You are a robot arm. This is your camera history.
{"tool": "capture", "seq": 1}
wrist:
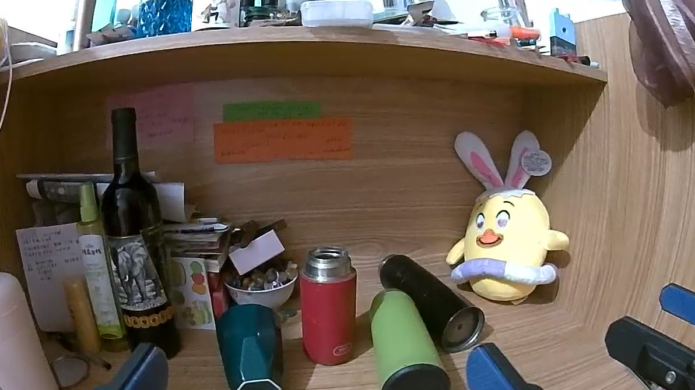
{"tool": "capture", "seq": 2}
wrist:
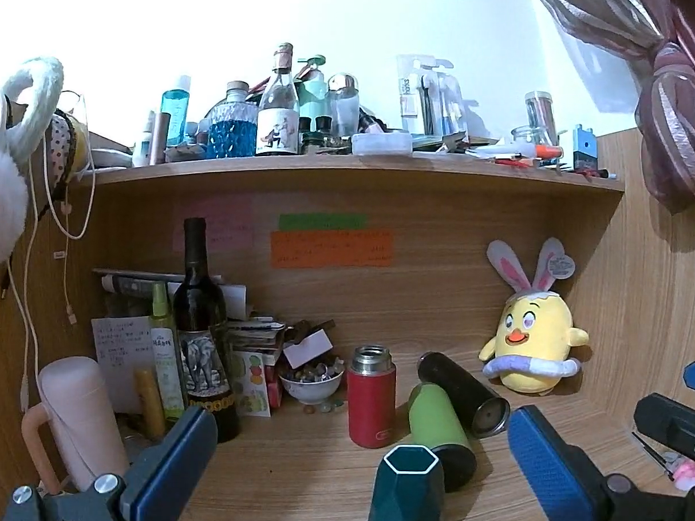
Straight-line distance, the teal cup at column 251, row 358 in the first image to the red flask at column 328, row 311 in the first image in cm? That's roughly 10 cm.
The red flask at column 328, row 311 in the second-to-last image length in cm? I'd guess 14 cm.
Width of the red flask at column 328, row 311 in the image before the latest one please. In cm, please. I'd say 6 cm.
